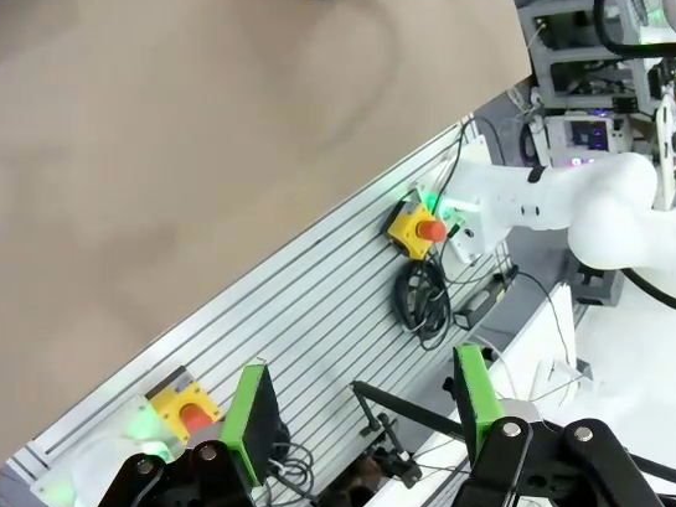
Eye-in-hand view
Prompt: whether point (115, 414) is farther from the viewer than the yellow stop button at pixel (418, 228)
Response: No

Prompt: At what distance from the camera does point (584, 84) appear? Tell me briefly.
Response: About 226.9 cm.

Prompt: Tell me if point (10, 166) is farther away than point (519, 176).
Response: No

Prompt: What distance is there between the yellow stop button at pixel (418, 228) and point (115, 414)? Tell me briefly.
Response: Roughly 57.2 cm.

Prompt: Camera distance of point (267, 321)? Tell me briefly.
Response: Close to 69.6 cm.

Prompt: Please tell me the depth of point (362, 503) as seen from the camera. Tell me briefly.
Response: Maybe 83.1 cm.

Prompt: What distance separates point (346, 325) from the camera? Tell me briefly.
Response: 79.3 cm.

